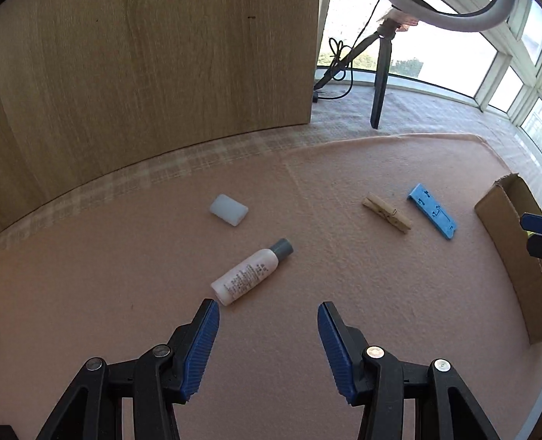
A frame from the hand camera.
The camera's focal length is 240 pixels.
The spot at (x=332, y=318) and the spot at (x=99, y=342): which of them is farther from the lens? spot at (x=99, y=342)
How far is the small lotion bottle at (x=254, y=276) located from the pink felt mat at (x=306, y=365)? In cm, please. 7.9
Check whether the spot at (x=292, y=211) lies at a greater depth than the pink felt mat at (x=306, y=365). Yes or no? yes
Say the depth of the white rounded block at (x=229, y=209). In cm, please. 20.9
Work out how far the small lotion bottle at (x=254, y=276) is from the camera's viewpoint. In cm, please. 17.3
Could you estimate how far the spot at (x=445, y=132) is from the camera? In cm, please. 38.5
distance the white rounded block at (x=229, y=209) and the spot at (x=292, y=211)
In cm, please. 6.0
How much distance separates the camera from the spot at (x=231, y=94)? In cm, please. 24.3
